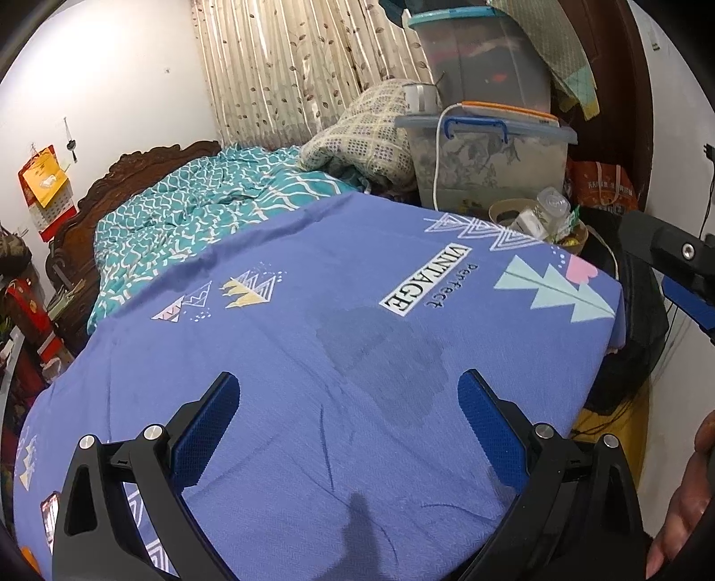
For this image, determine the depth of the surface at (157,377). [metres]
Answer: 0.289 metres
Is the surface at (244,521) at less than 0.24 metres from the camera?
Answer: yes
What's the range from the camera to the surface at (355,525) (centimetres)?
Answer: 14.0 centimetres
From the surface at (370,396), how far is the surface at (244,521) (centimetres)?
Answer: 15.1 centimetres
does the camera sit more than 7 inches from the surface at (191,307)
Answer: yes
